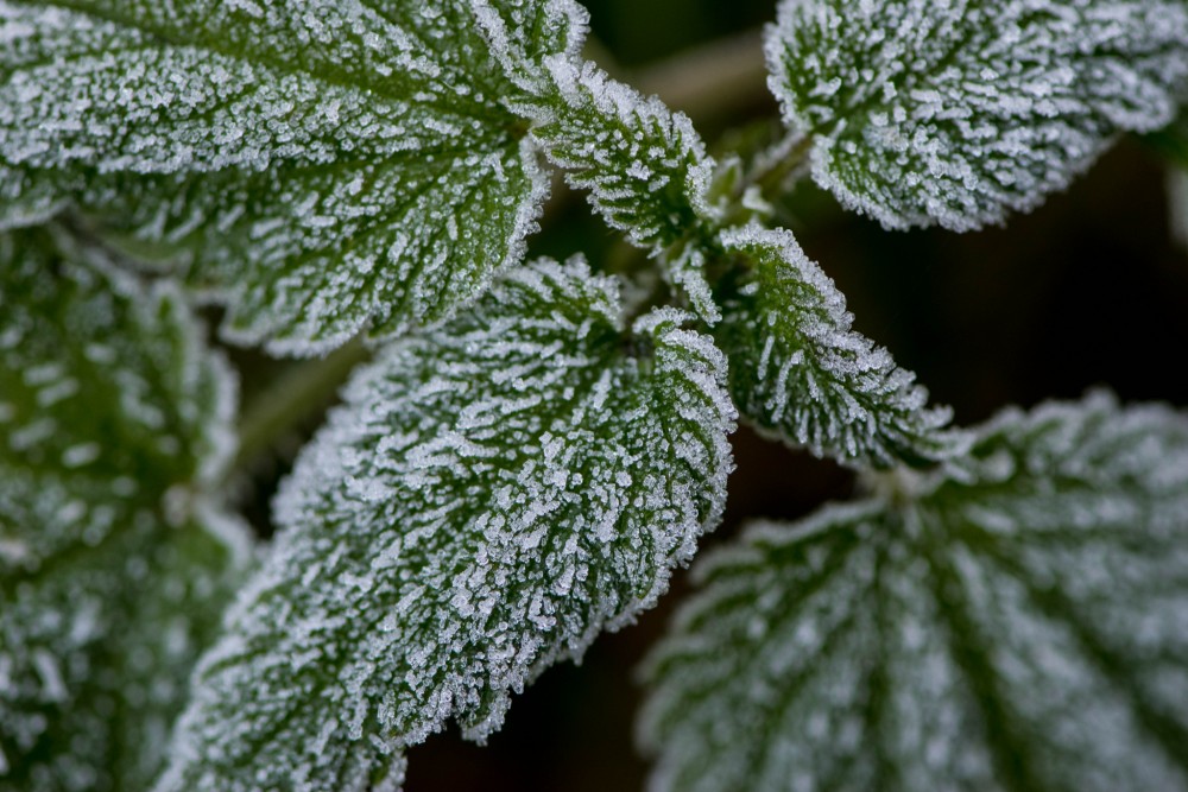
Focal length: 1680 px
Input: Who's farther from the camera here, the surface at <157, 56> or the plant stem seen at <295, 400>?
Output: plant stem seen at <295, 400>
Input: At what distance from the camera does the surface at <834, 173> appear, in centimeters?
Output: 8.7
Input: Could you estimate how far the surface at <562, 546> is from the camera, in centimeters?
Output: 8.3
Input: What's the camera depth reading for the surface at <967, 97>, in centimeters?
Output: 8.7
